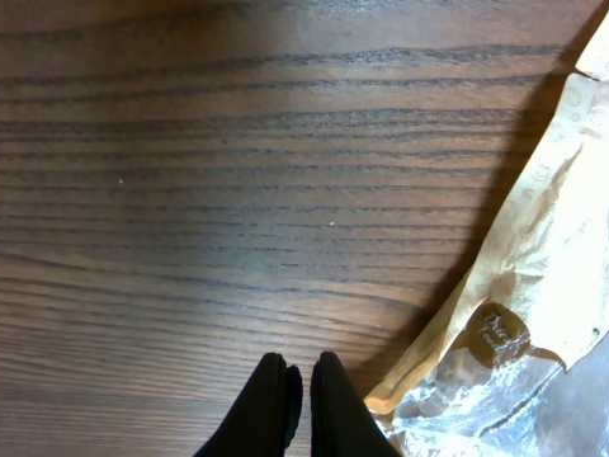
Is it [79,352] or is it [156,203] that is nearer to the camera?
[156,203]

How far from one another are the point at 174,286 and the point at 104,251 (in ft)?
0.09

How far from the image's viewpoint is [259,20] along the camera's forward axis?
0.12 metres

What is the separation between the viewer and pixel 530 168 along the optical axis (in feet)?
0.48

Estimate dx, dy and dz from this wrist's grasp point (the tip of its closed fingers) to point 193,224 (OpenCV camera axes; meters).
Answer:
(-0.035, -0.036, 0.051)

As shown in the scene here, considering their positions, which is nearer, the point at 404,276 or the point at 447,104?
the point at 447,104

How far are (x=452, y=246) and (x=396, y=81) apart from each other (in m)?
0.07

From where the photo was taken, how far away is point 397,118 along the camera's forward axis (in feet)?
0.45

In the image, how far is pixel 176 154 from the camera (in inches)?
5.28

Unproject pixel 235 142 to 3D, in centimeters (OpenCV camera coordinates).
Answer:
(-2.3, -2.8, 13.4)

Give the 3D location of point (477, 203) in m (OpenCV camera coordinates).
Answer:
(0.063, -0.009, 0.153)

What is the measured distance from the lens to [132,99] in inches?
4.92

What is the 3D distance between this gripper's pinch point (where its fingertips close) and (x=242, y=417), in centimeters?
3.2

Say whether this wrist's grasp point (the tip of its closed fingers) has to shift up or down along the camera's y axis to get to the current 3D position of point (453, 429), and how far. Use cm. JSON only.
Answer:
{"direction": "down", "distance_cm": 4.8}

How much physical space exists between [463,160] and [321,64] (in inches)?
2.34

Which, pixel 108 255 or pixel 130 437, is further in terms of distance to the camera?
pixel 130 437

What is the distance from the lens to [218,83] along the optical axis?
12.5 cm

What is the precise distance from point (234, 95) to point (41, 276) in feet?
0.33

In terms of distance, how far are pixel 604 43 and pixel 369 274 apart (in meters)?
0.11

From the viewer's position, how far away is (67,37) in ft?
0.38

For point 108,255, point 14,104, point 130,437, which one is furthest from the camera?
point 130,437

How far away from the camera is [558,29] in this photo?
127 millimetres

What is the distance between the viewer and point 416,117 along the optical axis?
0.446 feet

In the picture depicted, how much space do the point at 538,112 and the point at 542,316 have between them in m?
0.07

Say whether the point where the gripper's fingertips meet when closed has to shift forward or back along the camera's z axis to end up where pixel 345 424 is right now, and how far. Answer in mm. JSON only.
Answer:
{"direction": "back", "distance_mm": 32}

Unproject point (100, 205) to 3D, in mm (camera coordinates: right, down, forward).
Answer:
(-71, -8, 140)

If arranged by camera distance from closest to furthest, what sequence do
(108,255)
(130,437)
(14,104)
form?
(14,104)
(108,255)
(130,437)
